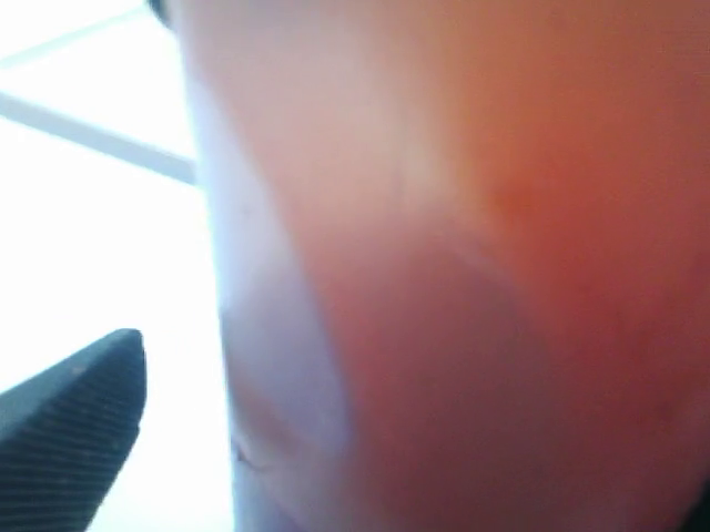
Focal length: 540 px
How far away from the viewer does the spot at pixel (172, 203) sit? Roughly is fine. Roughly 0.25 metres
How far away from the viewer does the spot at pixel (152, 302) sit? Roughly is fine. Roughly 0.20 metres
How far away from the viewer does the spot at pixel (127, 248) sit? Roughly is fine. Roughly 0.22 metres
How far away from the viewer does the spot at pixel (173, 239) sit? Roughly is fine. Roughly 0.23 metres
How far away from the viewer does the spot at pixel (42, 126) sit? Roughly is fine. Roughly 0.28 metres
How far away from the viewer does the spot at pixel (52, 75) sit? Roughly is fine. Roughly 0.32 metres
